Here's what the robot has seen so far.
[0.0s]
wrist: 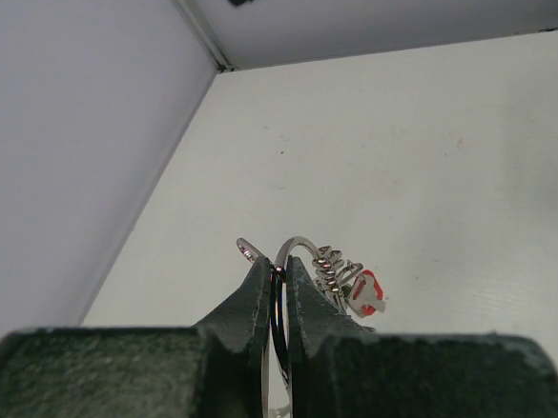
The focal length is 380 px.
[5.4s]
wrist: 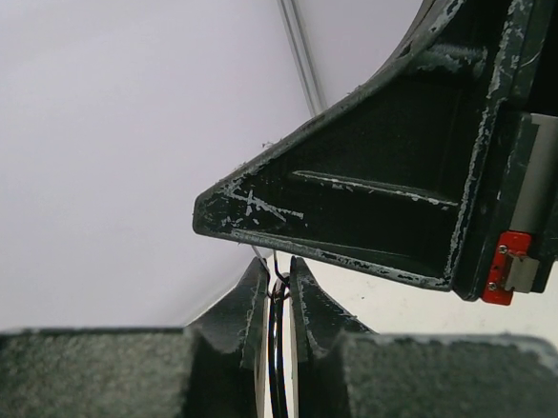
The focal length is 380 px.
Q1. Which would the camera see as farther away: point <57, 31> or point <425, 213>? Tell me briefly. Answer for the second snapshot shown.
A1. I think point <57, 31>.

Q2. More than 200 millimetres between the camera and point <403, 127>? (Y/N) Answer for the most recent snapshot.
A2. N.

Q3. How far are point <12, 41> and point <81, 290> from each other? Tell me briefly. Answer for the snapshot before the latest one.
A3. Close to 404 millimetres.

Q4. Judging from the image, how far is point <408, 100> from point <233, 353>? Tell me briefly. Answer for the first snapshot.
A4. They're about 606 millimetres apart.

